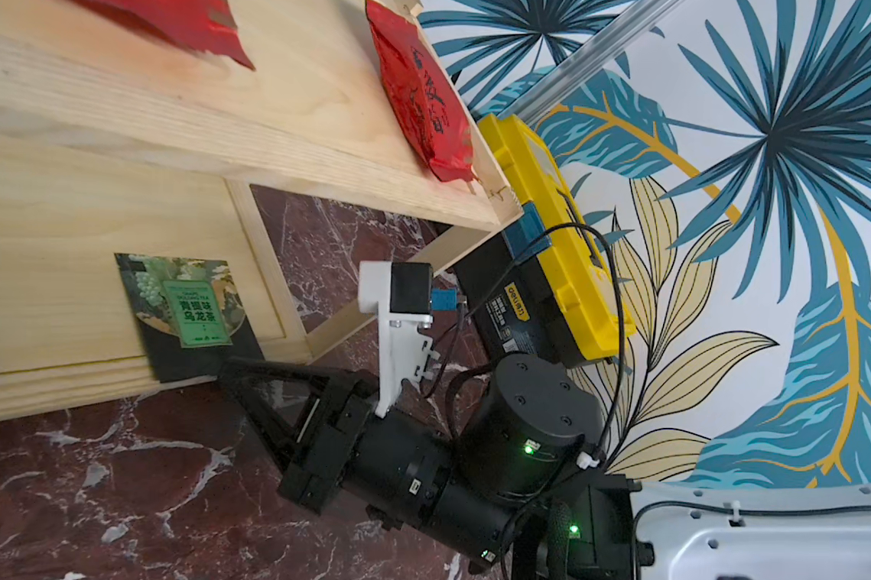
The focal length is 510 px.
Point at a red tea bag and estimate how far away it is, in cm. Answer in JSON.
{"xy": [433, 118], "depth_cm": 27.7}
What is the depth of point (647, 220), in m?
0.799
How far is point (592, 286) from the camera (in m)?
0.671
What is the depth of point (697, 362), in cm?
76.0
